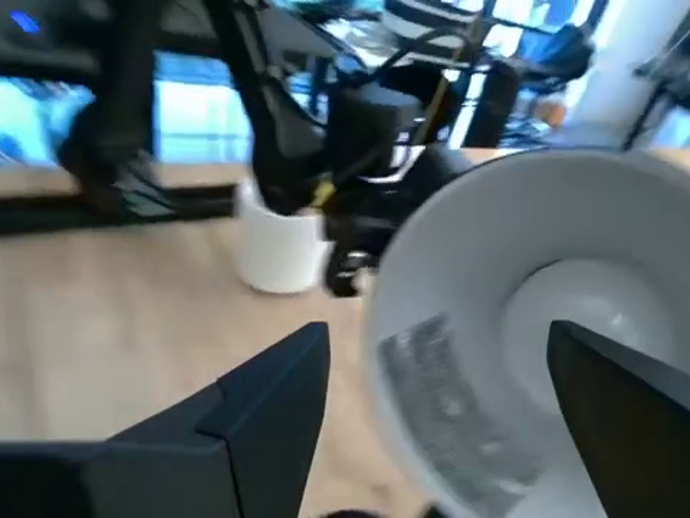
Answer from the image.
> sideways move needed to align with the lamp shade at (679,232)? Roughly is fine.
4 inches right
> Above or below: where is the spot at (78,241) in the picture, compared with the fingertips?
above
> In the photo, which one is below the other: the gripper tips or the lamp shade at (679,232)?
the gripper tips
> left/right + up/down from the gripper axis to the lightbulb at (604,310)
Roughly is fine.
3 inches right, then 1 inch down
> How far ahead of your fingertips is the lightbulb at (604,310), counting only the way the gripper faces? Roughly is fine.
3 inches
